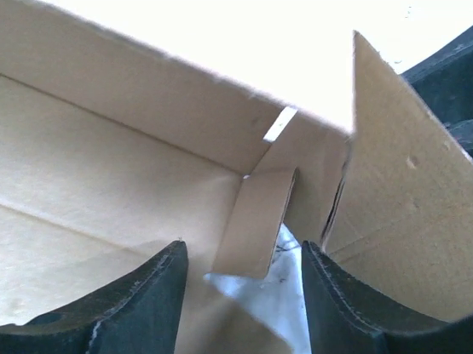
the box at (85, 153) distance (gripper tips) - 3 in.
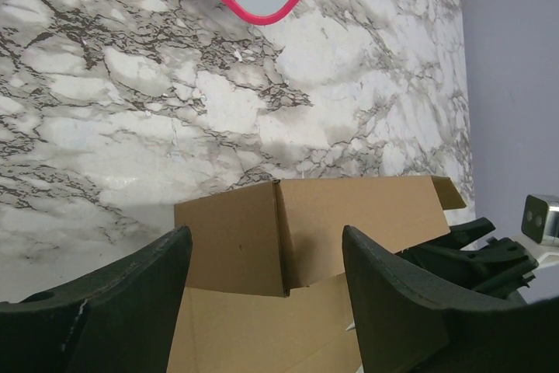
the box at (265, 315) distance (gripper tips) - 5 in.
